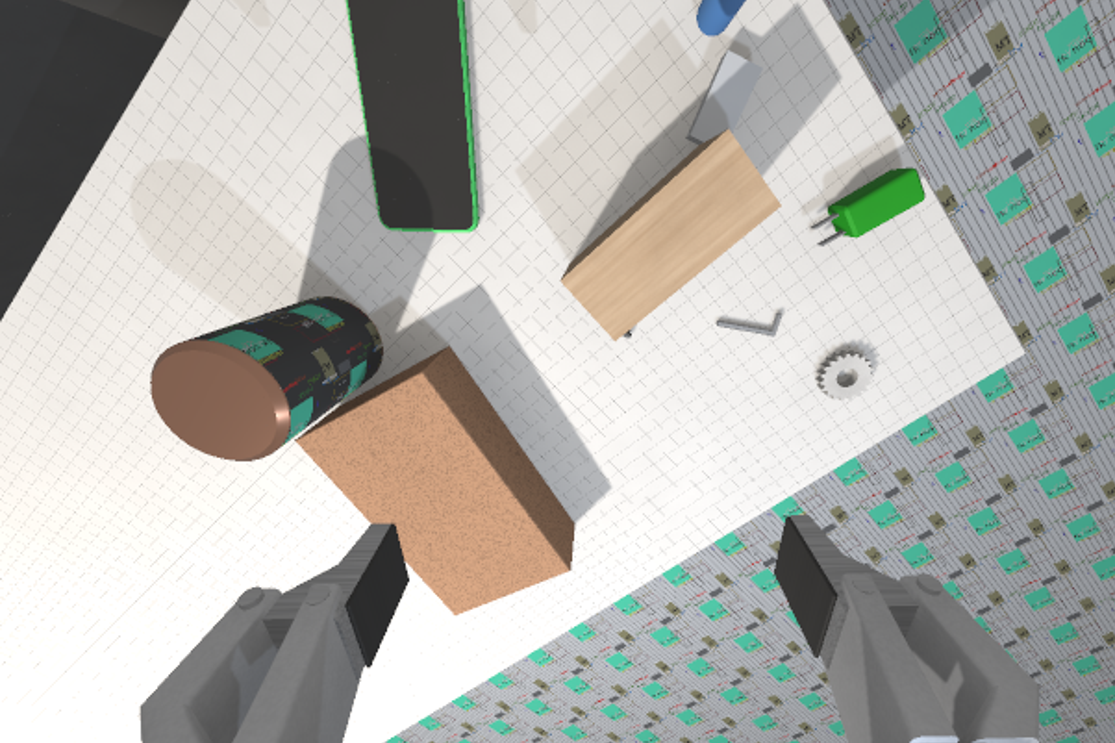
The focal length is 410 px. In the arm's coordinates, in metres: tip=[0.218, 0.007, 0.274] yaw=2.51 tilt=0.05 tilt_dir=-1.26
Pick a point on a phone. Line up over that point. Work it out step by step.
Phone: at (415, 99)
Going straight down, the gripper lands at: (600, 331)
Gap right in the image ≈ -0.113 m
Gap up in the image ≈ 0.155 m
Image right, in the arm's axes = (cos(yaw), sin(yaw)) = (cos(2.51), sin(2.51)) = (-0.807, 0.590)
Image up, in the arm's axes = (-sin(yaw), cos(yaw)) = (-0.590, -0.807)
Move = gap right × image right + gap up × image up = -0.113 × (-0.807, 0.590) + 0.155 × (-0.590, -0.807) = (0.000, -0.192) m
New position = tip + move = (0.218, 0.007) + (0.000, -0.192) = (0.218, -0.185) m
Distance to move = √(0.000² + (-0.192)²) = 0.192 m
Lined up already (within 0.02 m)? 0.192 ≥ 0.02, so no
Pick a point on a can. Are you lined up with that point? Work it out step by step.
Can: at (265, 377)
Going straight down, the gripper lands at: (600, 331)
Gap right in the image ≈ -0.174 m
Gap up in the image ≈ 0.010 m (measured in the arm's xy plane; from this camera angle, the point appears below the landing spot)
Image right, in the arm's axes = (cos(yaw), sin(yaw)) = (cos(2.51), sin(2.51)) = (-0.807, 0.590)
Image up, in the arm's axes = (-sin(yaw), cos(yaw)) = (-0.590, -0.807)
Move = gap right × image right + gap up × image up = -0.174 × (-0.807, 0.590) + 0.010 × (-0.590, -0.807) = (0.135, -0.111) m
New position = tip + move = (0.218, 0.007) + (0.135, -0.111) = (0.353, -0.104) m
Distance to move = √(0.135² + (-0.111)²) = 0.175 m
Lined up (within 0.02 m)? 0.175 ≥ 0.02, so no
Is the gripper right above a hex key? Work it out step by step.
Hex key: at (752, 328)
Going straight down, the gripper lands at: (600, 331)
Gap right in the image ≈ 0.114 m
Gap up in the image ≈ 0.003 m
Image right, in the arm's axes = (cos(yaw), sin(yaw)) = (cos(2.51), sin(2.51)) = (-0.807, 0.590)
Image up, in the arm's axes = (-sin(yaw), cos(yaw)) = (-0.590, -0.807)
Move = gap right × image right + gap up × image up = 0.114 × (-0.807, 0.590) + 0.003 × (-0.590, -0.807) = (-0.094, 0.065) m
New position = tip + move = (0.218, 0.007) + (-0.094, 0.065) = (0.124, 0.072) m
Distance to move = √((-0.094)² + 0.065²) = 0.114 m
Lined up (within 0.02 m)? 0.114 ≥ 0.02, so no
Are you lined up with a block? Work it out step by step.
Block: at (671, 234)
Going straight down, the gripper lands at: (600, 331)
Gap right in the image ≈ 0.040 m
Gap up in the image ≈ 0.078 m
Image right, in the arm's axes = (cos(yaw), sin(yaw)) = (cos(2.51), sin(2.51)) = (-0.807, 0.590)
Image up, in the arm's axes = (-sin(yaw), cos(yaw)) = (-0.590, -0.807)
Move = gap right × image right + gap up × image up = 0.040 × (-0.807, 0.590) + 0.078 × (-0.590, -0.807) = (-0.078, -0.039) m
New position = tip + move = (0.218, 0.007) + (-0.078, -0.039) = (0.140, -0.032) m
Distance to move = √((-0.078)² + (-0.039)²) = 0.087 m
Lined up (within 0.02 m)? 0.087 ≥ 0.02, so no
